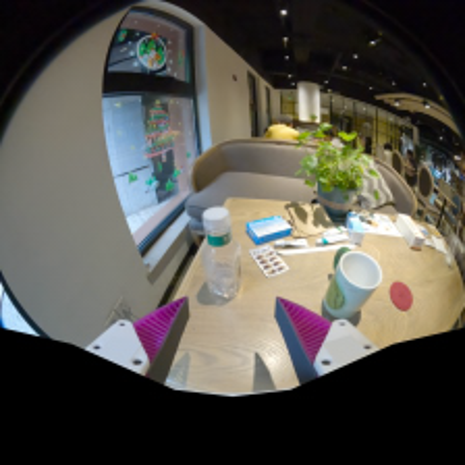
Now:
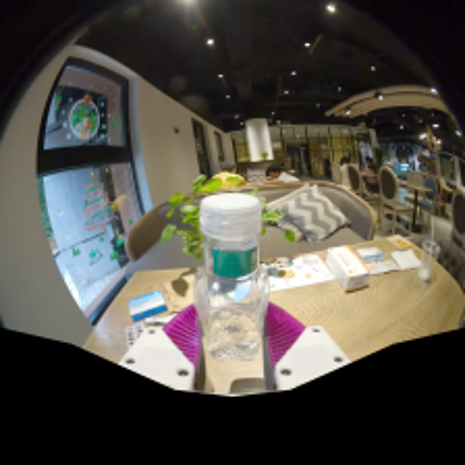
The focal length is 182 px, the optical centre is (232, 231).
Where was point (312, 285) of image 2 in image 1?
[391, 236]
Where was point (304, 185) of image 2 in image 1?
[362, 157]
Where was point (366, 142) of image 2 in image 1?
[408, 135]
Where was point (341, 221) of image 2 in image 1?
[389, 198]
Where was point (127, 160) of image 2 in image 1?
[190, 96]
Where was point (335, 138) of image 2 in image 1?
[380, 121]
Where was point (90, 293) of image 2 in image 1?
[140, 224]
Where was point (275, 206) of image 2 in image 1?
hidden
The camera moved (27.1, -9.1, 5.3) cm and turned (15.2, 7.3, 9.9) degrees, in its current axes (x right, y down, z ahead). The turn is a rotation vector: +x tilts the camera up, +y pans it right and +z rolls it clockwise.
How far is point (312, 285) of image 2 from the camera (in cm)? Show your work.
Match in image 1: (391, 236)
Lens distortion: too large to triangulate
Depth by eye ≈ 43.4 cm
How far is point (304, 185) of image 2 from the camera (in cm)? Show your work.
Match in image 1: (362, 157)
Lens distortion: too large to triangulate
Depth by eye ≈ 140.3 cm
